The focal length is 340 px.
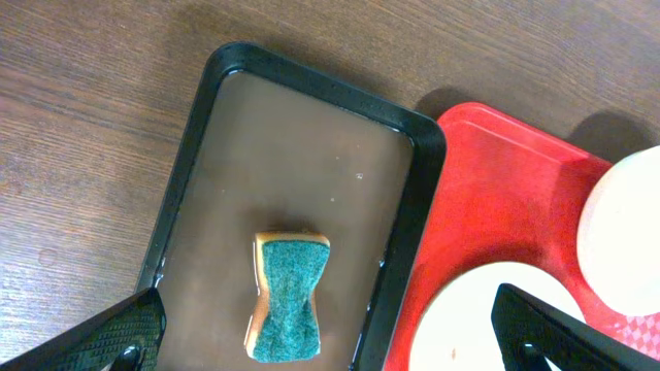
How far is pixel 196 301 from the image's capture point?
9.89 inches

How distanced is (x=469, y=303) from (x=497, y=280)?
0.038 metres

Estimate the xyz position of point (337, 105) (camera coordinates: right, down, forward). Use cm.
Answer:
(0.5, -6.7, 27.6)

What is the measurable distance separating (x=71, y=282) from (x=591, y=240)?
467mm

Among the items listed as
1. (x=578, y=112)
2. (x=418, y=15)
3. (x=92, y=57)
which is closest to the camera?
(x=92, y=57)

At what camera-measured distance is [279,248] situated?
0.792 ft

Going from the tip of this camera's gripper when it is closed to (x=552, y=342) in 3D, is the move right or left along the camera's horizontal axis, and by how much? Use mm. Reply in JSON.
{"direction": "right", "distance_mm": 48}

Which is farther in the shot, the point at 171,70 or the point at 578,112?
the point at 578,112

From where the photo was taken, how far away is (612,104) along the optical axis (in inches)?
14.78

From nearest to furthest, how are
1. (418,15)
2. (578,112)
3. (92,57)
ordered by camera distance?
(92,57), (418,15), (578,112)

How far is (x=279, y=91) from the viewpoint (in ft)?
0.865

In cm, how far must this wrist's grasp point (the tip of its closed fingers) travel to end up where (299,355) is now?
17.9

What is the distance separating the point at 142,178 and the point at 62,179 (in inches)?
1.95

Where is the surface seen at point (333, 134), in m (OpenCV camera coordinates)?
(0.002, -0.043, 0.278)

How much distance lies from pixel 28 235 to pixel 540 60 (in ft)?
1.533

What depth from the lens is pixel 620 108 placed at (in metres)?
0.380

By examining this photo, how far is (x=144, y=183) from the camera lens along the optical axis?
241mm

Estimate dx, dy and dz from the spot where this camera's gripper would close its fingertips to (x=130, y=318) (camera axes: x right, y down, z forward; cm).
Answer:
(-4.7, -0.2, -1.6)

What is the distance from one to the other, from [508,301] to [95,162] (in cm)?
26.0

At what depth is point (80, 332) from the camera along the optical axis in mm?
68

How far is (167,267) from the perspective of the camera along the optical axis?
0.802 ft

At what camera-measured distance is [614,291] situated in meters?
0.367

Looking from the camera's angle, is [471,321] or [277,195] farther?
[471,321]

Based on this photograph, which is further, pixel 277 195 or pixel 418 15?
pixel 418 15

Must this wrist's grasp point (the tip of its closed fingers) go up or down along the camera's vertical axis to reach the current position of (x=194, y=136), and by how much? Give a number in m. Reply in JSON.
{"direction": "up", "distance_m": 0.068}

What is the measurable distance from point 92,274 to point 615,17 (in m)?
0.567

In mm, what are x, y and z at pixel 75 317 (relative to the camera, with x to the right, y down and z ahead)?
(-178, 92, 231)
